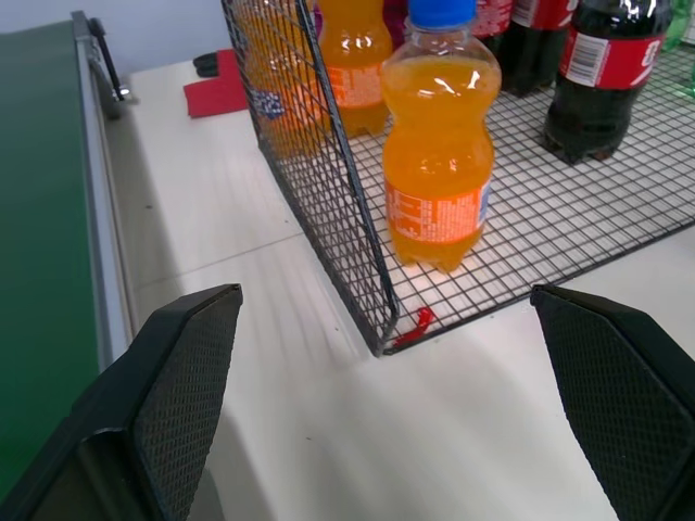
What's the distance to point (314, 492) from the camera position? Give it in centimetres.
19.5 centimetres.

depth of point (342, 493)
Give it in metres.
0.194 metres.

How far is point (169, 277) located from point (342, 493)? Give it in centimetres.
18.5 centimetres.

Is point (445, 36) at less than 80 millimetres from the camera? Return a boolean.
False

